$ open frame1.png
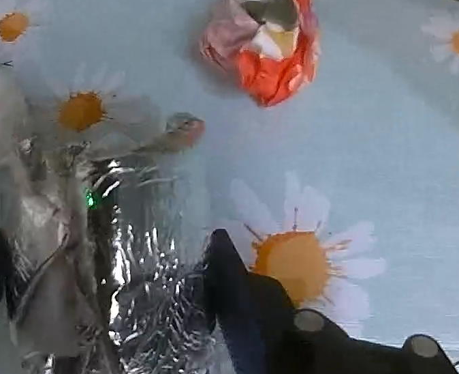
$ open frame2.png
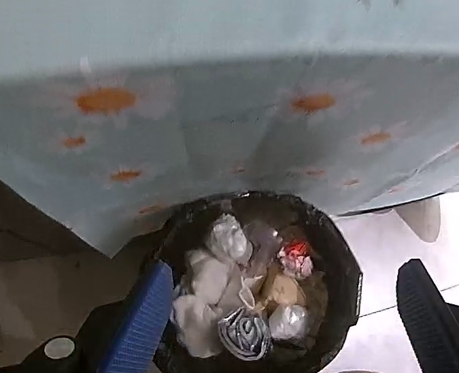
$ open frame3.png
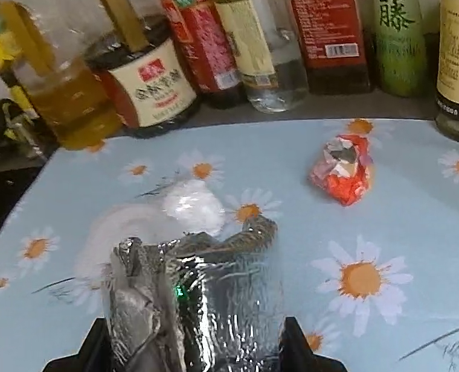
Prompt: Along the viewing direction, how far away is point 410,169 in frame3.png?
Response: roughly 10.6 inches

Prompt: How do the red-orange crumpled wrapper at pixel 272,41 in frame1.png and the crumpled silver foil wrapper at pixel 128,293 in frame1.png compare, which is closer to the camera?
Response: the crumpled silver foil wrapper

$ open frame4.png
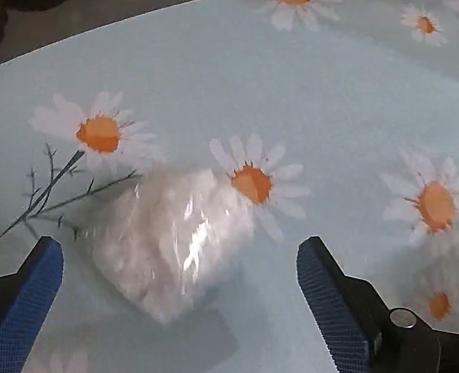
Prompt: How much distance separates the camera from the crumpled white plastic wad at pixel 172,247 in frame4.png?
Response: roughly 4.6 inches

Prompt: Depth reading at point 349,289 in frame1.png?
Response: roughly 5.3 inches

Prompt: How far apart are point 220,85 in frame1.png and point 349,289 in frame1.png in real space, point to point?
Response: roughly 3.6 inches

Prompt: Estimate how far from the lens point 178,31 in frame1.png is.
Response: roughly 6.9 inches

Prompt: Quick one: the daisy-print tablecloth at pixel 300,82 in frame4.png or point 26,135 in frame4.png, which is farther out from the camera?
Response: the daisy-print tablecloth at pixel 300,82 in frame4.png

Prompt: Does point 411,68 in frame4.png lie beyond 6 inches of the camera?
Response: yes

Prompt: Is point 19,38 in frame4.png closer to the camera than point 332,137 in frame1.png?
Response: no

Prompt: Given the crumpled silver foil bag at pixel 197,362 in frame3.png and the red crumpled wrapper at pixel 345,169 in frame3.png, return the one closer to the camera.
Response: the crumpled silver foil bag

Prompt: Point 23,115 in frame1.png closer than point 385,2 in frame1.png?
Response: yes

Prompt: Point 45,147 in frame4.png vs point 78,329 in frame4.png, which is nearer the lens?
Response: point 78,329 in frame4.png

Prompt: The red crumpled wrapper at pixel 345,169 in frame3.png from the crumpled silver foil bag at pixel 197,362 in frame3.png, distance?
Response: roughly 7.4 inches

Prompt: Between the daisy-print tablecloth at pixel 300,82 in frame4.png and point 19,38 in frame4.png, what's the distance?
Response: roughly 6.5 inches

